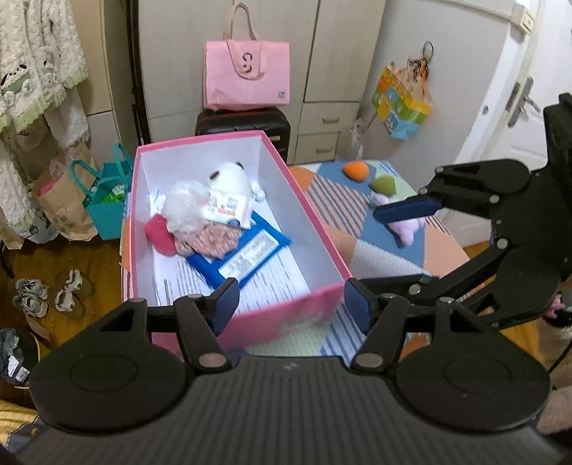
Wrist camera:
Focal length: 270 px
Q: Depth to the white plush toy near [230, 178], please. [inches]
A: 15.1 in.
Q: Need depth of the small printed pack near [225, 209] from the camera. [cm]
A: 35.0 cm.
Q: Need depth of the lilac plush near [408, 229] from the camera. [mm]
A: 423 mm.
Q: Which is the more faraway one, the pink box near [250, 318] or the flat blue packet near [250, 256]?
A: The flat blue packet.
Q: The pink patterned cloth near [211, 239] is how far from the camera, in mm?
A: 327 mm.
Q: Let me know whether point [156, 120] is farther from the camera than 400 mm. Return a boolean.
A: True
